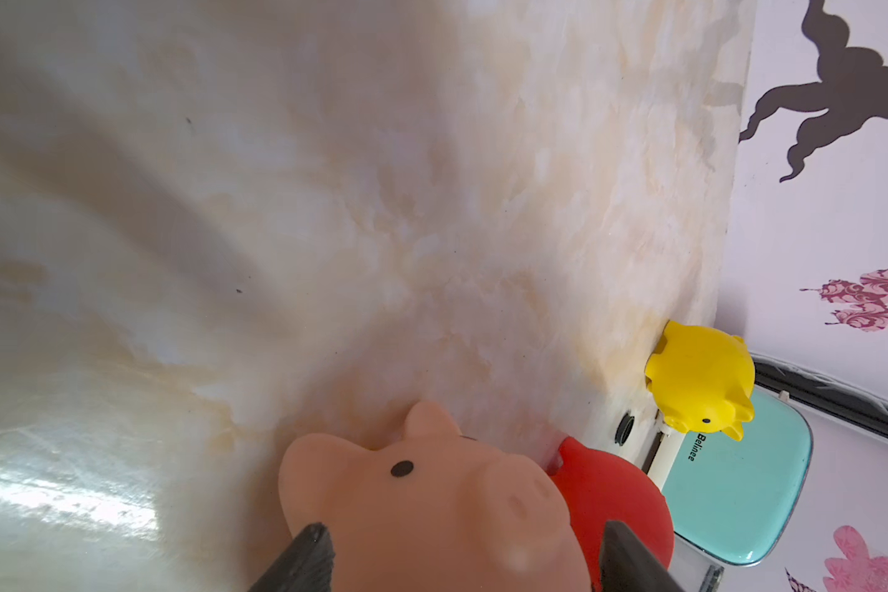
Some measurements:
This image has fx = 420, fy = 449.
Please report the left/right offset of the yellow piggy bank at (699, 372) from the gripper. Use centimetres.
Answer:
right: 26.1
Guess how far the yellow piggy bank at (699, 372) is from the lens. Use centimetres.
Answer:
45.6
